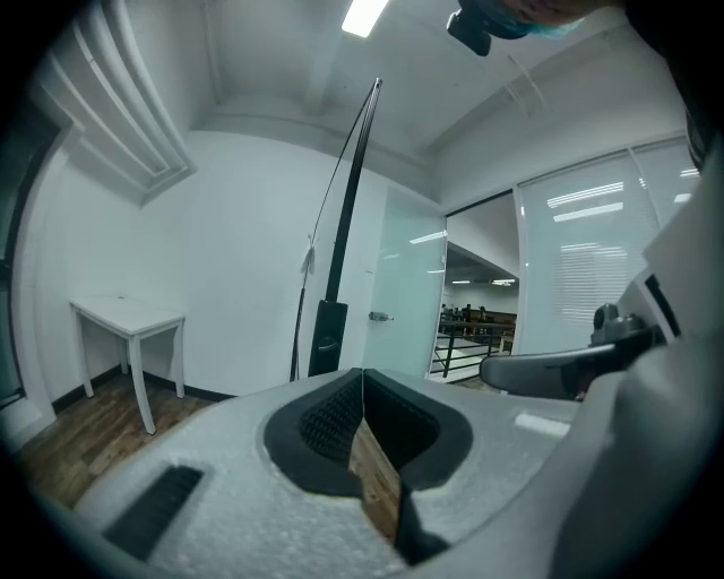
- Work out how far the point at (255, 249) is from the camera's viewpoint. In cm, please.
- Estimated at 127 cm.
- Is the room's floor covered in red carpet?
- No, the floor has a brown wood look.
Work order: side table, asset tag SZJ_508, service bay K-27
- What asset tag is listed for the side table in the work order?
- SZJ_508
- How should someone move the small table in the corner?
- Lift it by the tabletop with both hands and keep it level, rather than dragging it by a leg.
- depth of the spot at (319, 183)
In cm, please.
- Roughly 146 cm from the viewpoint.
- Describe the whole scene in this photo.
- A wide, round-edged view shows a room with pale walls, a small table in the left corner and a tall dark pole near the middle. On the right, an opening beside frosted glass panels looks out towards a railing and a larger area. Grey and black parts of the gripper fill the foreground.
